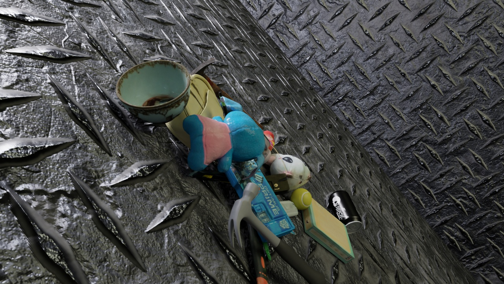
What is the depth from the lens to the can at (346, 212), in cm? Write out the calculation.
Opposite edges: (333, 192), (354, 232)
Actual span parallel to the image plane ≈ 16.5 cm
Span in pixels = √((354 − 333)² + (232 − 192)²) = 45 px
Focal length ≈ 360 px
Distance = focal length × actual span / span in pixels = 360 × 16.5 / 45 = 132.0 cm
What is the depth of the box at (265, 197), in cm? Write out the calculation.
Opposite edges: (237, 162), (281, 236)
Actual span parallel to the image plane ≈ 21.1 cm
Span in pixels = √((281 − 237)² + (236 − 162)²) = 86 px
Distance = focal length × actual span / span in pixels = 360 × 21.1 / 86 = 88.3 cm
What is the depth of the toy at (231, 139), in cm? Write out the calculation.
Opposite edges: (184, 130), (263, 131)
Actual span parallel to the image plane ≈ 18.1 cm
Span in pixels = √((263 − 184)² + (131 − 130)²) = 79 px
Distance = focal length × actual span / span in pixels = 360 × 18.1 / 79 = 82.5 cm
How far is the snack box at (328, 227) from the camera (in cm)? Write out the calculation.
Opposite edges: (302, 212), (354, 254)
Actual span parallel to the image plane ≈ 21.1 cm
Span in pixels = √((354 − 302)² + (254 − 212)²) = 67 px
Distance = focal length × actual span / span in pixels = 360 × 21.1 / 67 = 113.4 cm
